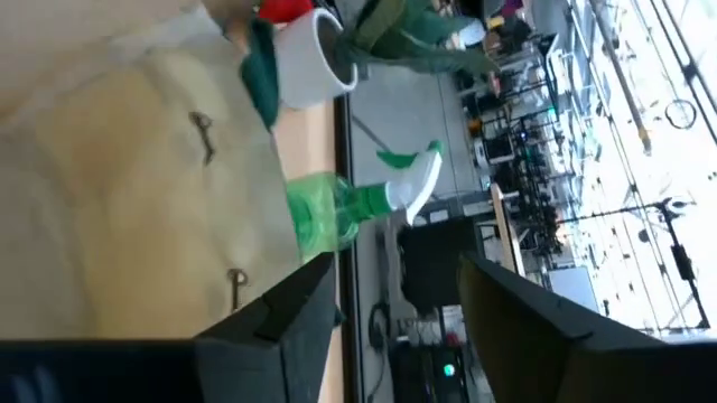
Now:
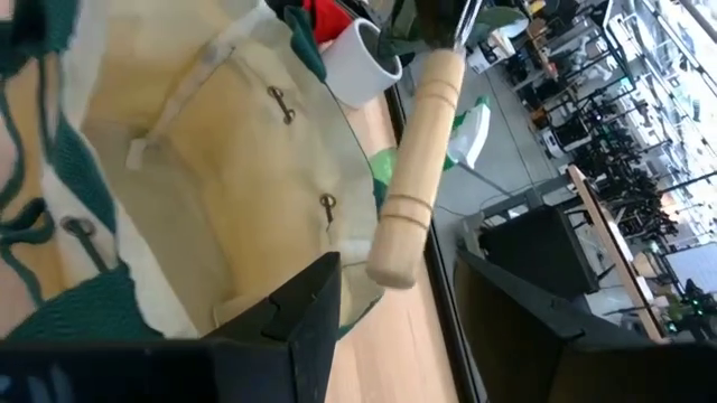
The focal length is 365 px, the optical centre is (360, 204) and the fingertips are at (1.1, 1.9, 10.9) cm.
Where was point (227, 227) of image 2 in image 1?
[101, 273]
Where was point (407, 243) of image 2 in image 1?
out of view
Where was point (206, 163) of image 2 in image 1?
[87, 181]
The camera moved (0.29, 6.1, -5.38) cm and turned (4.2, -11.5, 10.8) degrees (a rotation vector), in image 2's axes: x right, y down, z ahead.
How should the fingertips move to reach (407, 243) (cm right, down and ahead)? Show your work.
Match in image 1: out of view, so can't triangulate
Depth by eye ≈ 11.1 cm
Right of the camera = (x − centre x) × depth / focal length = (407 − 360) × 11.1 / 365 = 1.4 cm
Down from the camera = (y − centre y) × depth / focal length = (243 − 204) × 11.1 / 365 = 1.2 cm
Offset = (right, down, depth) − fingertips = (1.4, 1.2, 11.1) − (1.1, 1.9, 10.9) = (0.3, -0.7, 0.2) cm
Would the fingertips close on that exact spot? yes
